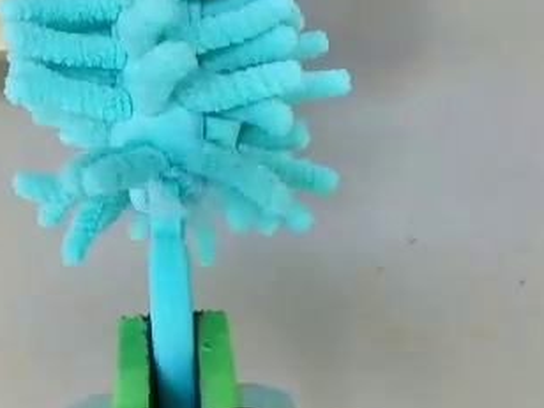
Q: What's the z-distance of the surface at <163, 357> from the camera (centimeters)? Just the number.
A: 12.8
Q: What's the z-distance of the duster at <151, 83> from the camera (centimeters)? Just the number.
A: 11.3
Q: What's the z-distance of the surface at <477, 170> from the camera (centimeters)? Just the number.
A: 39.4
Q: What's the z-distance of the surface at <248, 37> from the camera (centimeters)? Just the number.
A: 11.9
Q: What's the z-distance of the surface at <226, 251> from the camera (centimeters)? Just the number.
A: 39.1
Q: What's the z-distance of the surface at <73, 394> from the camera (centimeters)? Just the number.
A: 39.1
